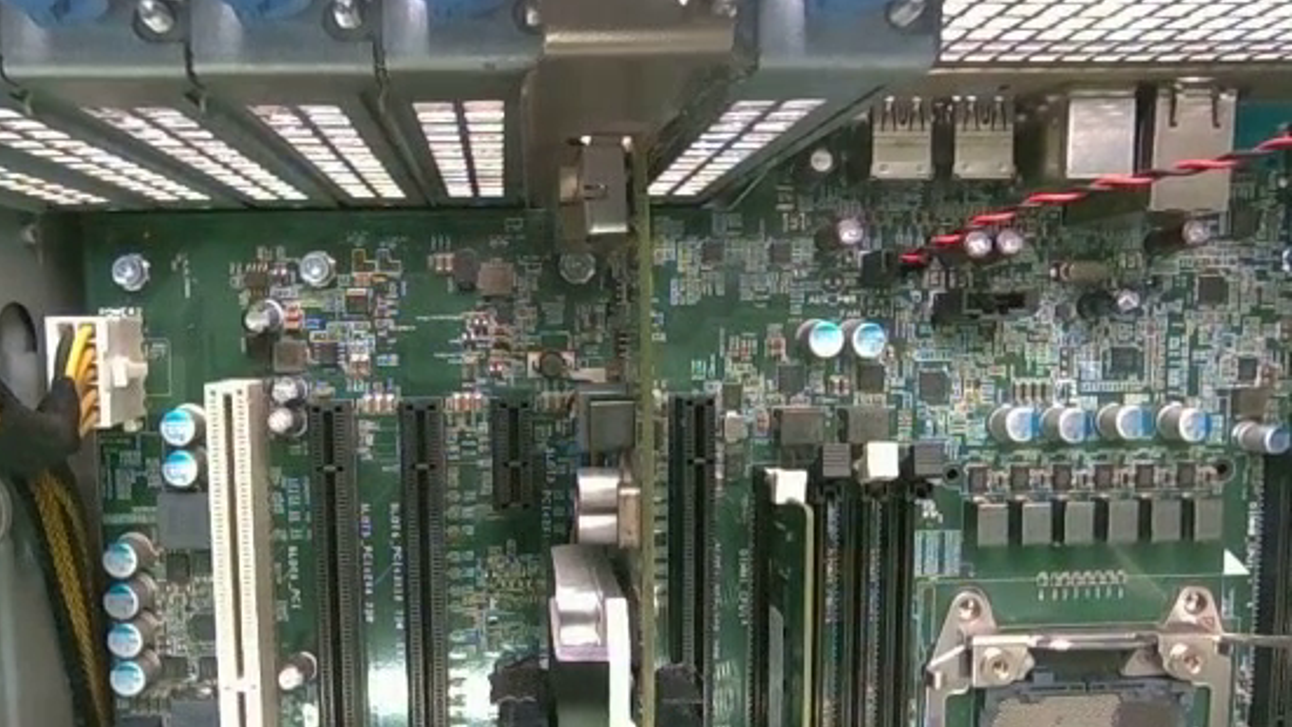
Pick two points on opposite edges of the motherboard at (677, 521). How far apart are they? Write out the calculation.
True size ≈ 27.6 cm
Edge pixels: (100, 510), (1261, 533)
Apparent size = √((1261 - 100)² + (533 - 510)²) = 1161 px
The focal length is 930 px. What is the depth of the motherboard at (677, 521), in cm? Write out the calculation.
Depth = focal length × true size / apparent size = 930 × 27.6 / 1161 = 22.1 cm
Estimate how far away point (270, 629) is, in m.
0.211
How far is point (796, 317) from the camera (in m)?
0.213
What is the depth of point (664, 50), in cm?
9.9
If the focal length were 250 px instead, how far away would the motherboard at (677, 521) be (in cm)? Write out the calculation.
Depth = focal length × true size / apparent size = 250 × 27.6 / 1161 = 5.9 cm
